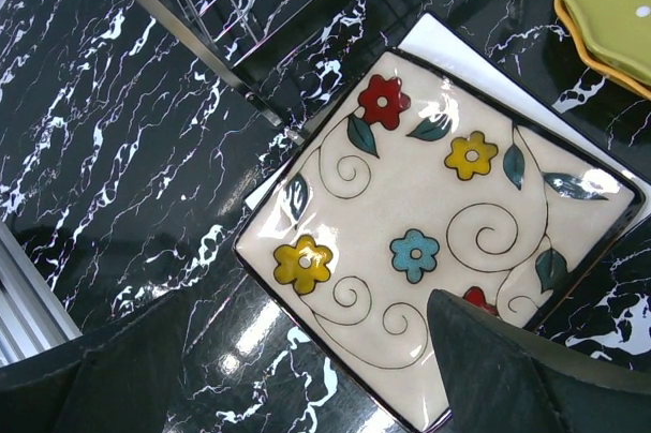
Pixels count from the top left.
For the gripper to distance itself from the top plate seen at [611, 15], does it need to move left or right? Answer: left
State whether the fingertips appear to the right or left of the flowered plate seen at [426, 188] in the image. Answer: left
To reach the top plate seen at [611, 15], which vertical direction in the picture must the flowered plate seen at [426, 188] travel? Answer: up
